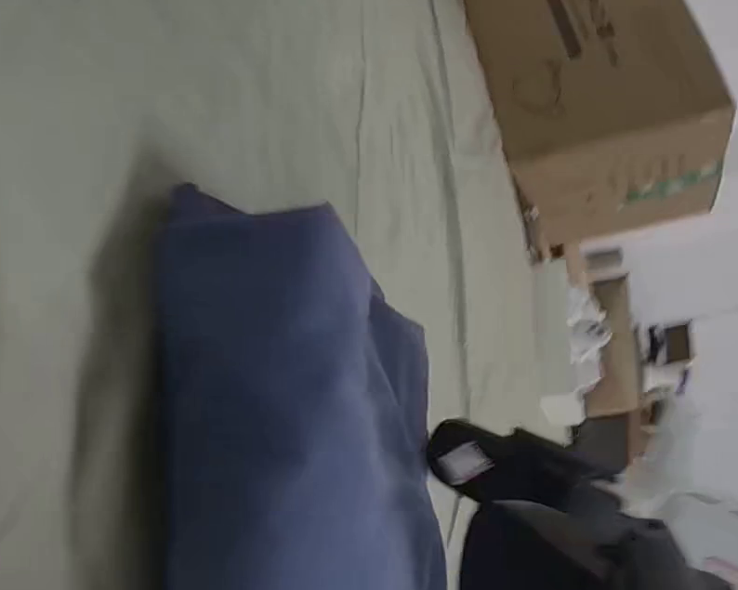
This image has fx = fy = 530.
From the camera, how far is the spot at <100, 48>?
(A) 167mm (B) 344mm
A
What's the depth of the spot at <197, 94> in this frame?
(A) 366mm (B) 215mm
B
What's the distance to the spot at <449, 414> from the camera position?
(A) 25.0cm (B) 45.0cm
B
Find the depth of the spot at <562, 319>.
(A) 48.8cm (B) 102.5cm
B
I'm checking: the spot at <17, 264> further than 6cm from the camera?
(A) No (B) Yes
B
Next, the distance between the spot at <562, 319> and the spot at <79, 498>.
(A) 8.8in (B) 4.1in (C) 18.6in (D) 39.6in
D
